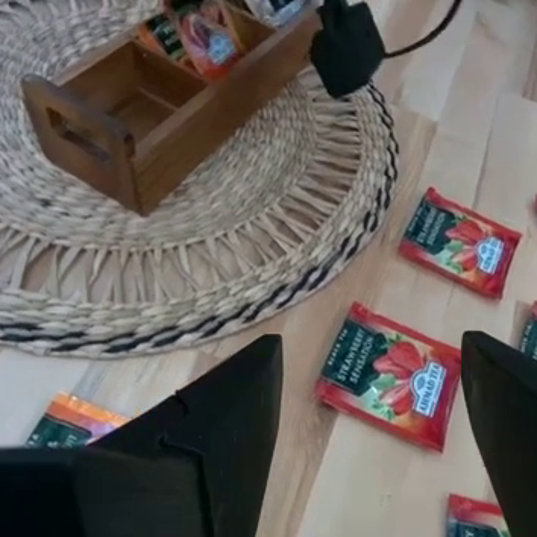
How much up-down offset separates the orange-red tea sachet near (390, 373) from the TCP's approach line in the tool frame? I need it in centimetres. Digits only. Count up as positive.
-9
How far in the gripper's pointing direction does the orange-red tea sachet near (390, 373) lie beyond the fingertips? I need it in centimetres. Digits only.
15
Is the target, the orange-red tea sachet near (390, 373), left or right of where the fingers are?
right
